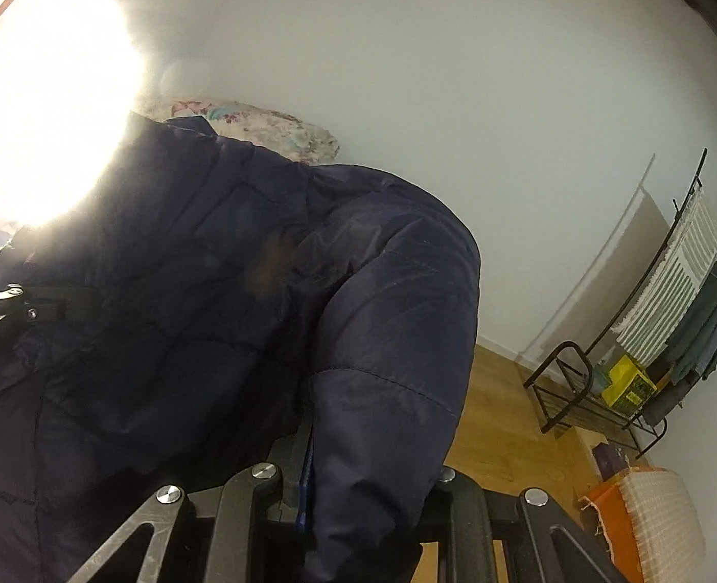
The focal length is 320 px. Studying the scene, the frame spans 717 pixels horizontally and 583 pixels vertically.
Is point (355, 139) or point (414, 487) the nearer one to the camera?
point (414, 487)

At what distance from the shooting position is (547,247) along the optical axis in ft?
4.674

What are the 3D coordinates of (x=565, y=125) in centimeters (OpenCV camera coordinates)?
(98.2, -82.4, 110.7)

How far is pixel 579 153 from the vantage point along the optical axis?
1.166 m

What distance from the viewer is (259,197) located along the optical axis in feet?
0.529

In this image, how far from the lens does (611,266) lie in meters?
1.435

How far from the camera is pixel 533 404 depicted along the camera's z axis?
4.608ft

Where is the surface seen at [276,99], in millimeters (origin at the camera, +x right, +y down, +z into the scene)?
(-332, -822, 1125)

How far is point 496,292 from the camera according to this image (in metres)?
1.564

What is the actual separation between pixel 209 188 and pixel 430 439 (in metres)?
0.152

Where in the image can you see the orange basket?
[624, 537]

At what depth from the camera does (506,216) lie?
1.366 meters

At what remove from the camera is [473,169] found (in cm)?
127.2

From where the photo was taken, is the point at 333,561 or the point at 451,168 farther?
the point at 451,168

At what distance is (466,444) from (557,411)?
798 millimetres

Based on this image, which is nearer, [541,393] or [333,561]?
[333,561]

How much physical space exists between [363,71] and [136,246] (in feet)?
4.313

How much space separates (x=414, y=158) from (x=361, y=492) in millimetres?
1367
